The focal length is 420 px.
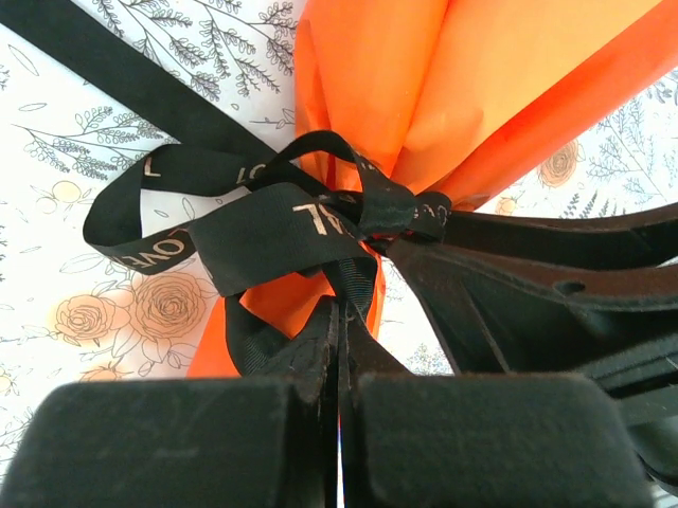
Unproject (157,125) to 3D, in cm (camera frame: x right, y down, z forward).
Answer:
(-8.7, -6.3, 20.2)

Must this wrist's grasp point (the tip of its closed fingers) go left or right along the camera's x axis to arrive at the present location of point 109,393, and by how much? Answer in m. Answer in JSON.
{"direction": "left", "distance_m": 0.019}

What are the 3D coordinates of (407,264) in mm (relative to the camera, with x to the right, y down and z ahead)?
(32, 4, 184)

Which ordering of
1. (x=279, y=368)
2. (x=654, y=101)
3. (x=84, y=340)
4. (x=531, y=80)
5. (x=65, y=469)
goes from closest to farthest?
(x=65, y=469)
(x=279, y=368)
(x=531, y=80)
(x=84, y=340)
(x=654, y=101)

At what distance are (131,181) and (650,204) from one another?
1.380 feet

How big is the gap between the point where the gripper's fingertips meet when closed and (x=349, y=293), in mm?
9

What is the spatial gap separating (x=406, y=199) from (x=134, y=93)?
5.43 inches

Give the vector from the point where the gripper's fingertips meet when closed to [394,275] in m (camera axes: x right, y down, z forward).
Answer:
(0.040, -0.004, 0.136)

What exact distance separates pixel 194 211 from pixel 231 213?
0.256ft

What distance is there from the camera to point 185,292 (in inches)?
9.22

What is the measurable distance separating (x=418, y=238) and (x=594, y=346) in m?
0.077

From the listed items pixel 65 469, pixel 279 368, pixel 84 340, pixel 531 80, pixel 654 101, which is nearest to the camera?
pixel 65 469

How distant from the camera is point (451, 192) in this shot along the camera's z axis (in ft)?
0.677

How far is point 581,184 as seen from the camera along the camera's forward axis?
32.8 cm

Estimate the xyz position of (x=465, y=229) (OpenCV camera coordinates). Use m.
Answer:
(0.063, -0.012, 0.200)

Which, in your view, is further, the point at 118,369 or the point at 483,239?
the point at 118,369

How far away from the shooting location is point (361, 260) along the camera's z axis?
0.480 ft

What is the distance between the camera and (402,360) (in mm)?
89

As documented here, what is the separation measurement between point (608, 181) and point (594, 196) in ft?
0.058

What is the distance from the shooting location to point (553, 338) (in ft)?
0.491

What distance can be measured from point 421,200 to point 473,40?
6.7 cm

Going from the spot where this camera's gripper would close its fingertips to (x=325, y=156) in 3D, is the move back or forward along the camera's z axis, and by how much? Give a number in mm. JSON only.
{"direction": "forward", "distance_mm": 47}

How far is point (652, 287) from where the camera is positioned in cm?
11.9

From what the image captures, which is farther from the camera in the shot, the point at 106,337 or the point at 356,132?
the point at 106,337

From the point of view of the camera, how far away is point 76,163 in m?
0.195

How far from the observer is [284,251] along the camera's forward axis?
0.142 m
